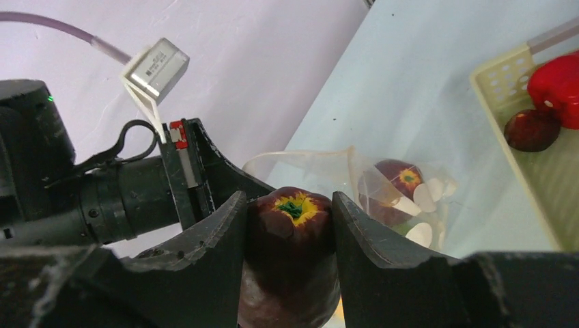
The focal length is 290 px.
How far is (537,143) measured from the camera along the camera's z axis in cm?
32.6

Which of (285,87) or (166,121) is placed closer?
(166,121)

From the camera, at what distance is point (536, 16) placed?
42.2 centimetres

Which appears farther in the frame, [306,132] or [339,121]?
[306,132]

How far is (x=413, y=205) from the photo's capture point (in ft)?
0.95

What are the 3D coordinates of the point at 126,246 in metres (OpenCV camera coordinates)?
(-0.326, 0.160, 0.575)

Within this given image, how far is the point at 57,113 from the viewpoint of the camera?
18.3cm

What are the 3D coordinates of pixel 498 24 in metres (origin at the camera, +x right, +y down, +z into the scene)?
(0.324, -0.221, 0.456)

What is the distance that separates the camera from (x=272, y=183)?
644mm

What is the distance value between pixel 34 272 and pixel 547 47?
1.489 ft

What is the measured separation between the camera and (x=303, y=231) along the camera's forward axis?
0.12 metres

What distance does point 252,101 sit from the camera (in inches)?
25.01

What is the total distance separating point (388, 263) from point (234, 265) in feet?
0.20

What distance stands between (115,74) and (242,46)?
23.6cm

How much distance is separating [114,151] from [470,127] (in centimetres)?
43.8

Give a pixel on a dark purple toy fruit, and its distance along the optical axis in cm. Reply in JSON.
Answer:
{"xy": [290, 263], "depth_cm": 12.1}

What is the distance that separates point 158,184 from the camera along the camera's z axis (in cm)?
21.1
